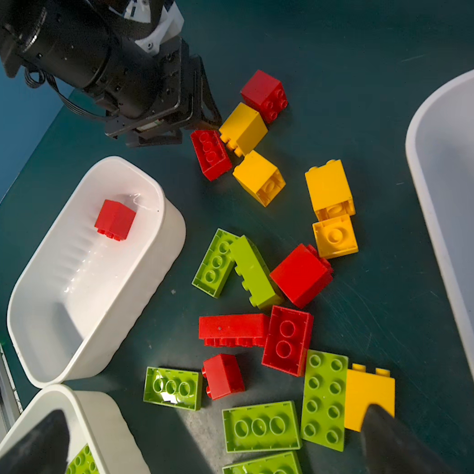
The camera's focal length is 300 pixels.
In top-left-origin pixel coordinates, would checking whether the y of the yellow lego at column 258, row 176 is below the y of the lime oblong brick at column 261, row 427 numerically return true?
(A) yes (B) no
A
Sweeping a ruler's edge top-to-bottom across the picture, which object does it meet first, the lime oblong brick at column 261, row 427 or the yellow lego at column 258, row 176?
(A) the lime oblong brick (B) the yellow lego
B
